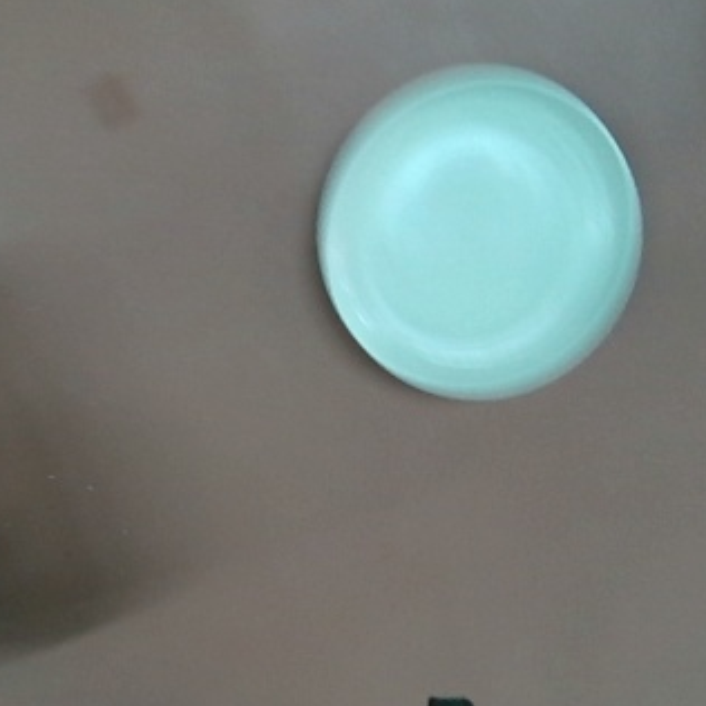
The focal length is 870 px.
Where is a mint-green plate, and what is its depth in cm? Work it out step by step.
Position in the image: (479, 222)
Edge pixels: (364, 349), (595, 118)
Size in pixels = √((595 − 364)² + (349 − 118)²) = 327 px
Real size ≈ 20.0 cm
Depth = focal length × real size / size in pixels = 870 × 20.0 / 327 = 53.2 cm
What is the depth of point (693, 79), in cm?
54.3
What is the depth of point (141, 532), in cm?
61.0
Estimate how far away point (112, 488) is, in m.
0.60
